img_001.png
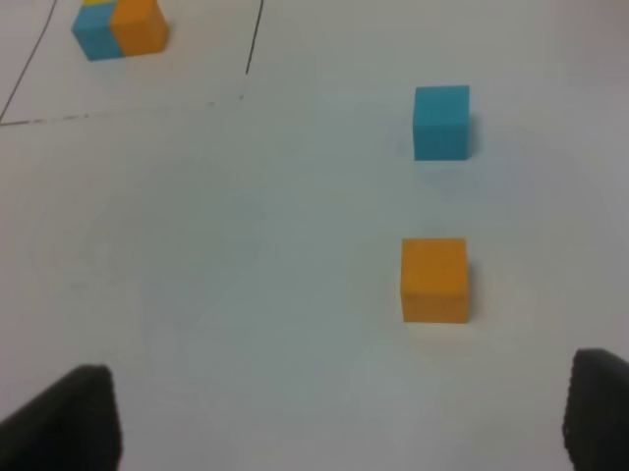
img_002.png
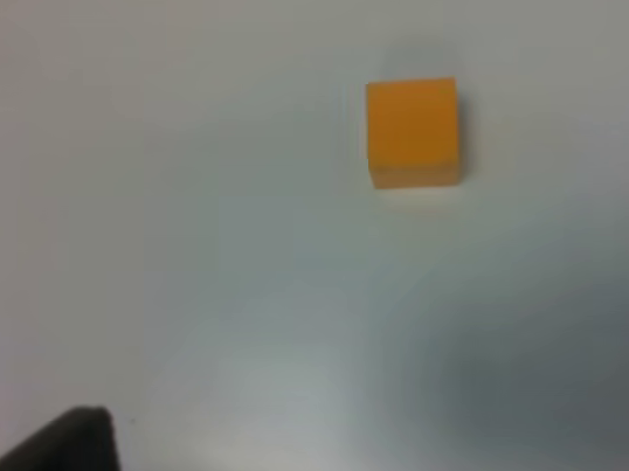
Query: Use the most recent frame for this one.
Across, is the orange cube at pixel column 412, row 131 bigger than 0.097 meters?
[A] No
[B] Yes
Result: A
